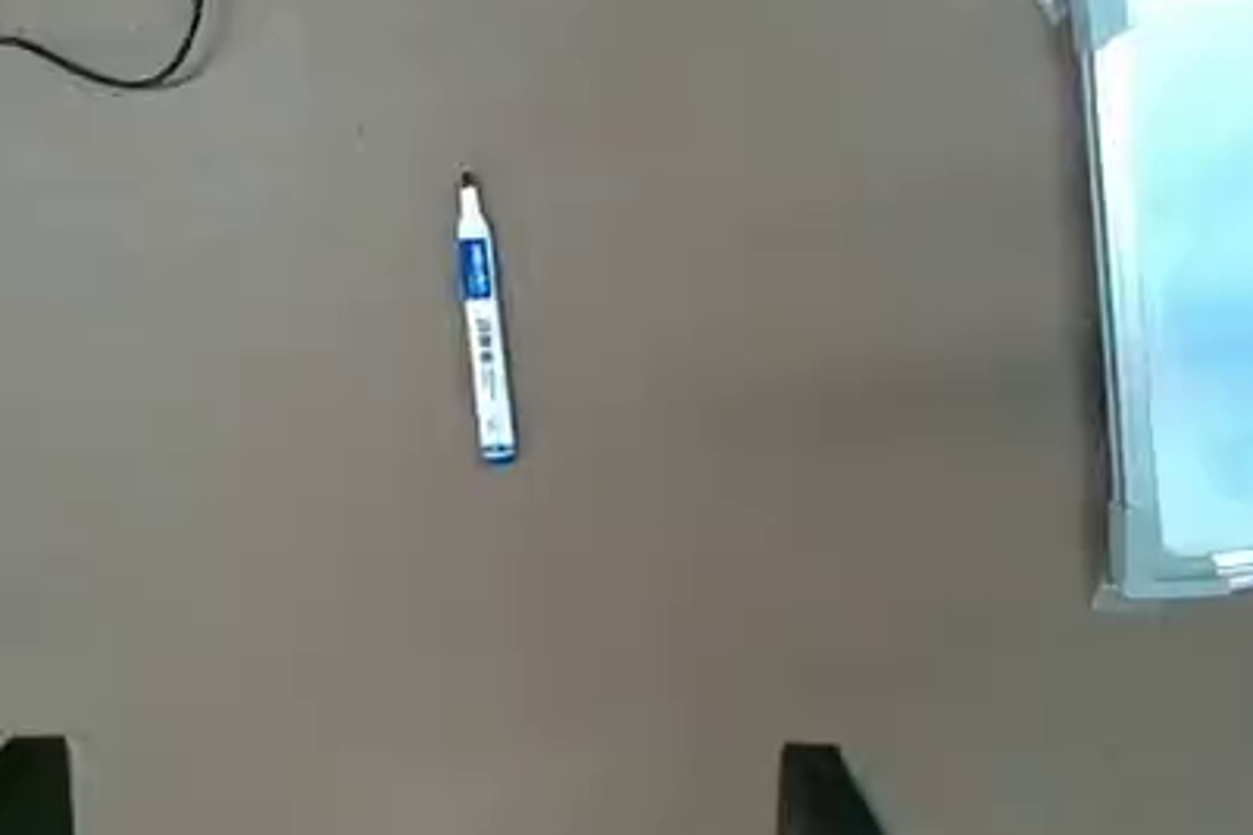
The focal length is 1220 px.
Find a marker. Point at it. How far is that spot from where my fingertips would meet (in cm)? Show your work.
Where the fingertips would meet: pixel (431, 761), depth ≈ 15.6 cm
Marker: pixel (473, 232), depth ≈ 56.1 cm
Ahead = object depth - fingertip depth = 56.1 - 15.6 = 40.5 cm
Right of the fingertips ≈ -0.2 cm
Down from the fingertips ≈ -11.3 cm
Distance = sqrt(ahead^2 + right^2 + down^2) = sqrt(40.5^2 + (-0.2)^2 + (-11.3)^2) = 42.0 cm
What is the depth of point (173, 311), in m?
0.588
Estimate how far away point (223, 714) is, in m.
0.618
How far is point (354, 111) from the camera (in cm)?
56.4
